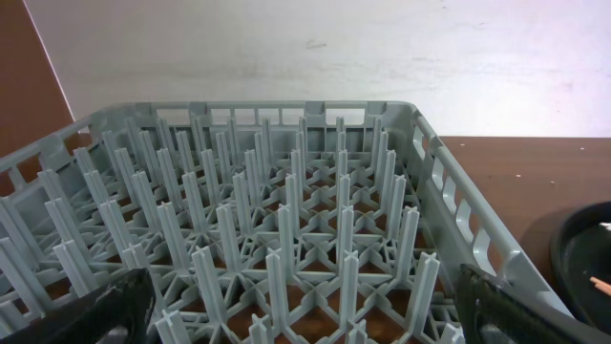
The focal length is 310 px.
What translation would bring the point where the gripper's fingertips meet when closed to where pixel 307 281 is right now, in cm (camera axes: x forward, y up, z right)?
(19.8, -6.9, 0.2)

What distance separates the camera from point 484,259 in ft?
0.776

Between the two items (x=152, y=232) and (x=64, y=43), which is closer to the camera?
(x=152, y=232)

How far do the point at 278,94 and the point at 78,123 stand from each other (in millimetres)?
326

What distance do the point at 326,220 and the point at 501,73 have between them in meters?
0.431

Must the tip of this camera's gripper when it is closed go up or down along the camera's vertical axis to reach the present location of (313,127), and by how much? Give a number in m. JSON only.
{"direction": "up", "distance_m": 0.107}

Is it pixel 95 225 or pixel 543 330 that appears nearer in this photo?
pixel 543 330

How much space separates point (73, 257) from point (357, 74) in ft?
1.623

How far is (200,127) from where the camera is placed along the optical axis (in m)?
0.503

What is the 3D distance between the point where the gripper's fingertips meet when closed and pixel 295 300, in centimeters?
19.9

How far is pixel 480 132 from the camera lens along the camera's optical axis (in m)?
0.602

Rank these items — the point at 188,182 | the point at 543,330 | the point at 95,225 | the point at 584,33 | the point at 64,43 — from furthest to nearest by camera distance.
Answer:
the point at 64,43 > the point at 584,33 > the point at 95,225 > the point at 188,182 > the point at 543,330

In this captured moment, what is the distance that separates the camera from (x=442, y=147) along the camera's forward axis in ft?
1.089

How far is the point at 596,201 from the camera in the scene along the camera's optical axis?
0.412 m

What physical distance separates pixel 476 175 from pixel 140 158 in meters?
0.532

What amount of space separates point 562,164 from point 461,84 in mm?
209

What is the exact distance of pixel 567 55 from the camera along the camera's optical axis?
0.522 meters

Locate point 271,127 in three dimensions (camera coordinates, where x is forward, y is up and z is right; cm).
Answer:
(50.5, 7.3, -5.7)

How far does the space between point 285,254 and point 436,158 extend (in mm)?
197

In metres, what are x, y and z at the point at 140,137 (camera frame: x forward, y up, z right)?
(0.469, 0.054, -0.252)

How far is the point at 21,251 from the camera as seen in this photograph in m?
0.313

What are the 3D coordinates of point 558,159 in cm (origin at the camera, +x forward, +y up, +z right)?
(51.7, 2.3, 42.5)

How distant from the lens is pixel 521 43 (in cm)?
51.8

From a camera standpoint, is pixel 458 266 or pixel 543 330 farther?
pixel 458 266

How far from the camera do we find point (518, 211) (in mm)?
396

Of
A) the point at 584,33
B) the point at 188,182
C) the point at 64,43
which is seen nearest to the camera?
the point at 188,182

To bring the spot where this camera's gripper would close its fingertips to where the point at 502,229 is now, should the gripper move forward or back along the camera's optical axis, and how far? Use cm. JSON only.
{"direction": "forward", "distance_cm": 12.2}
